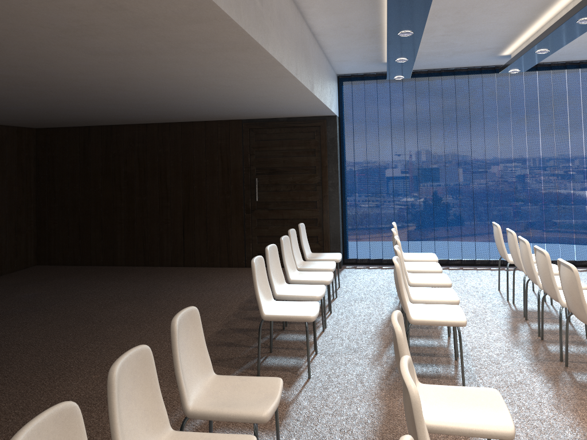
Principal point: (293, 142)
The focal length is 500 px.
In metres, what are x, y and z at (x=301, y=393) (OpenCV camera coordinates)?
(0.06, 1.85, 3.71)

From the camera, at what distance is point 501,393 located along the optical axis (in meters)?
3.62

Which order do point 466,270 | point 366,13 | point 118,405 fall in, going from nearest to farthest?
point 118,405 → point 366,13 → point 466,270

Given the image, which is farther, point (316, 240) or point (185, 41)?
point (316, 240)

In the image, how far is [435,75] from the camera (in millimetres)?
8084

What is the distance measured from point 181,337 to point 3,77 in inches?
108

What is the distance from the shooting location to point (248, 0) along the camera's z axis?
295 centimetres

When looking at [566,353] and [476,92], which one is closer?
[566,353]

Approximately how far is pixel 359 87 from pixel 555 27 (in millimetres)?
3739

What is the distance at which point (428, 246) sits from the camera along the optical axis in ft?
26.3

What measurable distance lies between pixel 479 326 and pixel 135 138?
244 inches

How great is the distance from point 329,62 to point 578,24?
3.36 m

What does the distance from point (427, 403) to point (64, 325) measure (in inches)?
171

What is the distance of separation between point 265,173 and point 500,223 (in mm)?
3797

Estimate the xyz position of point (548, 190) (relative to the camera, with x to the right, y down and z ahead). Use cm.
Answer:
(391, 74, 771)

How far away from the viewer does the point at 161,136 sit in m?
8.64

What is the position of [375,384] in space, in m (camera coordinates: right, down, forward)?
(0.62, 1.84, 3.83)

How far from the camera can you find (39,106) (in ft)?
19.7

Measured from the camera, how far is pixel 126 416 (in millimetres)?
2098

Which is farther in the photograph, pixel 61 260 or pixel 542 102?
pixel 61 260

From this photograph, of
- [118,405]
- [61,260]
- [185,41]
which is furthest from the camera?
[61,260]

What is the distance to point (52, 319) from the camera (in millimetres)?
5684

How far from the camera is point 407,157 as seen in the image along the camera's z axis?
26.6 ft
